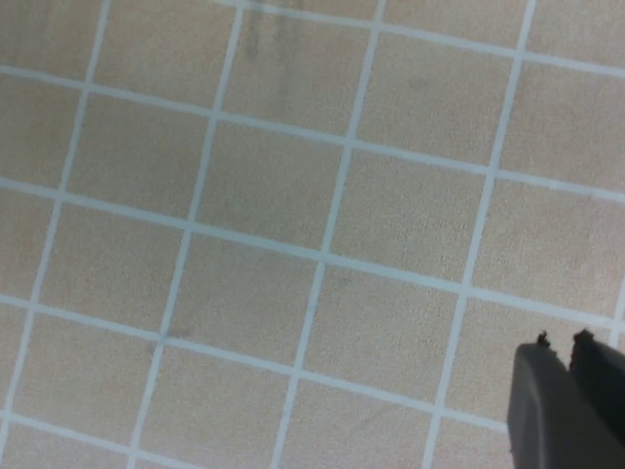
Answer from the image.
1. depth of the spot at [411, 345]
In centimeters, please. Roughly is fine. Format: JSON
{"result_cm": 20}
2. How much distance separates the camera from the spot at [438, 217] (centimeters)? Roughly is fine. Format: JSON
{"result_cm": 20}
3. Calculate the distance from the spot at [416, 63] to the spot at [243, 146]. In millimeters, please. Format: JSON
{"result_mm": 68}
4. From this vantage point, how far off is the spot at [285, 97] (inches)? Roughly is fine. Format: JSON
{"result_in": 8}
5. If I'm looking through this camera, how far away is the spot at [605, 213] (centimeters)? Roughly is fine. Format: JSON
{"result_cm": 19}
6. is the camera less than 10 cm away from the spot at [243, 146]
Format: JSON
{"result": false}
